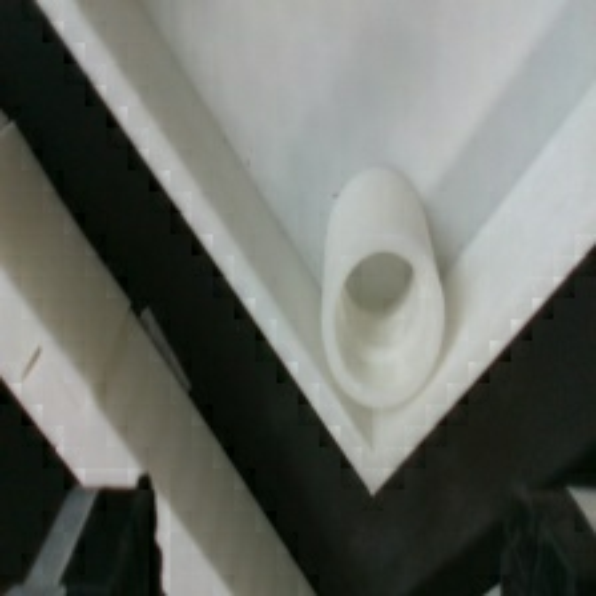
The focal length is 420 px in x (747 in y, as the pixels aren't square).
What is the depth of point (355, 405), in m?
0.122
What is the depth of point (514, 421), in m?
0.154
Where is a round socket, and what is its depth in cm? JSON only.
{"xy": [381, 315], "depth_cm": 13.4}
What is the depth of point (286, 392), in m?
0.157
